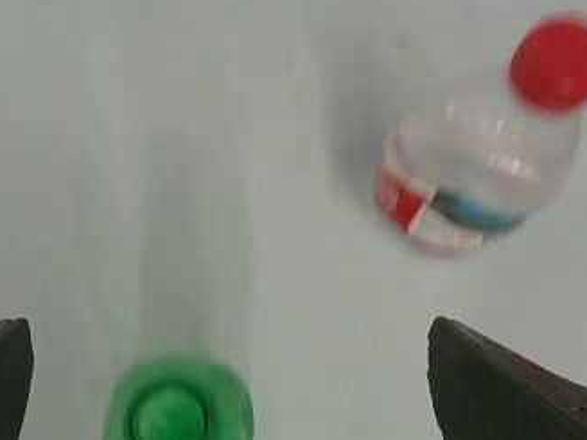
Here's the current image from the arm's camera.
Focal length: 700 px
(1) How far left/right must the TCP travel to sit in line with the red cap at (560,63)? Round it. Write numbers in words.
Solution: Eleven centimetres right.
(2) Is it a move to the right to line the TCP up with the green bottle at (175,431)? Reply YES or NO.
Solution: NO.
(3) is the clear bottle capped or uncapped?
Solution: It's capped.
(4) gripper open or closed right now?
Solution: Open, fingers spread apart
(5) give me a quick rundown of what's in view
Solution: A clear bottle with a red cap and a red, white and blue label is at the upper right on a plain pale surface. A green, round-topped object that looks like a bottle seen from above is at the bottom left, partly cut off. Dark gripper fingers show at the lower left and right edges, and the image is blurry.
